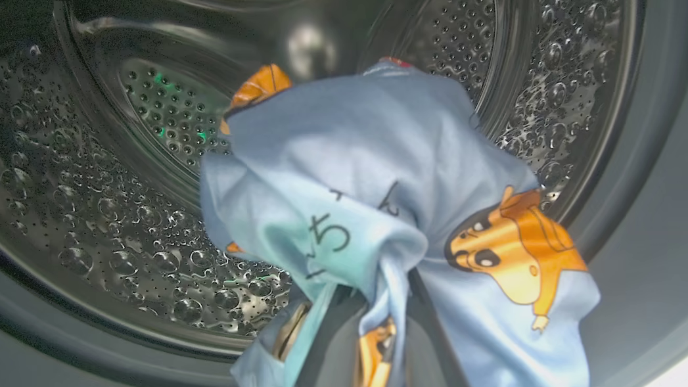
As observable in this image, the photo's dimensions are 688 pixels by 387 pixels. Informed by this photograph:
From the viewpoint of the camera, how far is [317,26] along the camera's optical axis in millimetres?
360

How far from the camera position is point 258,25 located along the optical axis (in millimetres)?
361

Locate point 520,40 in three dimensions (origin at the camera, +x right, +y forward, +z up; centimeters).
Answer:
(19.7, 35.4, 17.2)

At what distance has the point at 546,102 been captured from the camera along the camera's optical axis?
300 millimetres

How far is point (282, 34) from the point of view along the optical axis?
36.6cm

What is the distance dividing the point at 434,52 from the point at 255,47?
0.20 metres

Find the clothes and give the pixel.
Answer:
[374, 183]

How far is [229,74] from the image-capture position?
386 mm

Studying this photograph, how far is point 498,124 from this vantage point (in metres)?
0.38

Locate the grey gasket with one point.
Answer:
[675, 163]

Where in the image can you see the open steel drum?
(150,116)

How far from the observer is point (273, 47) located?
0.37 m

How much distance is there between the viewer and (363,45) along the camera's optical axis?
0.37 m

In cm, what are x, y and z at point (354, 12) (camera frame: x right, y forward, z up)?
(1.2, 35.2, 19.1)
